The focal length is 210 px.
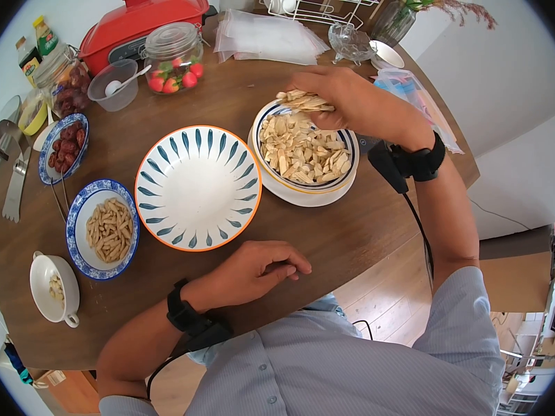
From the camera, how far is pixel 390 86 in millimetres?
370

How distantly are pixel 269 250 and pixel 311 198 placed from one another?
12.4cm

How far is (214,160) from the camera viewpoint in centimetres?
31.8

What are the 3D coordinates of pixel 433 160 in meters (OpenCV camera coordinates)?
(0.164, -0.050, 0.174)

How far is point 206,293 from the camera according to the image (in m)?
0.227

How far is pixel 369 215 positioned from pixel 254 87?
33.9cm

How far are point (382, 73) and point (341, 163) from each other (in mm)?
284

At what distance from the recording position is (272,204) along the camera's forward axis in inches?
12.87

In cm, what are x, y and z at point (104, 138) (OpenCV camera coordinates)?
(-33.4, -13.5, 29.2)

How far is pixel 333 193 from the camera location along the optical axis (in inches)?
13.49

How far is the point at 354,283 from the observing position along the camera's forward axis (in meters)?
1.105

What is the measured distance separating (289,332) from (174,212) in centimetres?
26.3

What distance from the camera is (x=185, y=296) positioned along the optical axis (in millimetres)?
224

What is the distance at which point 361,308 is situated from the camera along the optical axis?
44.04 inches

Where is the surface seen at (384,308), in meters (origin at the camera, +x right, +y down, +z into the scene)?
(0.701, 0.662, 1.151)

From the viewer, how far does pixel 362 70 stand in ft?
1.537

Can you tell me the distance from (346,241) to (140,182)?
33.8 cm
